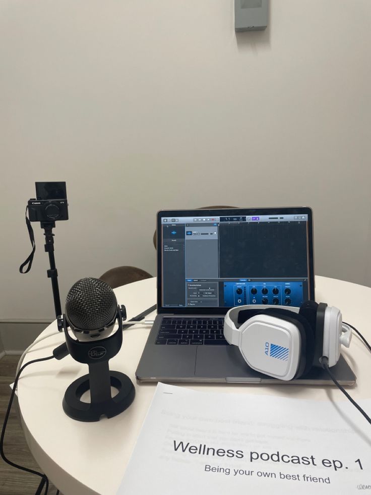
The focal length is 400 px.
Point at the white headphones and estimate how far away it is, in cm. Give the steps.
Pixel: (287, 337)
Opposite edges: (225, 335), (351, 338)
Size in the image = sqrt((351 - 225)^2 + (338 - 335)^2) = 126 px
Real size: about 16.8 cm
Distance from the camera = focal length * real size / size in the image = 400 * 16.8 / 126 = 53.3 cm
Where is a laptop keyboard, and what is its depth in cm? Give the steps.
Pixel: (191, 331)
Opposite edges: (158, 332), (222, 331)
Size in the image = sqrt((222 - 158)^2 + (332 - 331)^2) = 64 px
Real size: about 10.5 cm
Distance from the camera = focal length * real size / size in the image = 400 * 10.5 / 64 = 65.6 cm
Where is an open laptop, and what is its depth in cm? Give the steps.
Pixel: (222, 284)
Opposite edges: (162, 381), (283, 208)
Size in the image = sqrt((283 - 162)^2 + (381 - 208)^2) = 211 px
Real size: about 37.5 cm
Distance from the camera = focal length * real size / size in the image = 400 * 37.5 / 211 = 71.1 cm
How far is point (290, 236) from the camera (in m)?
0.714
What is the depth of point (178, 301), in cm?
72.8
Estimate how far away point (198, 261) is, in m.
0.727
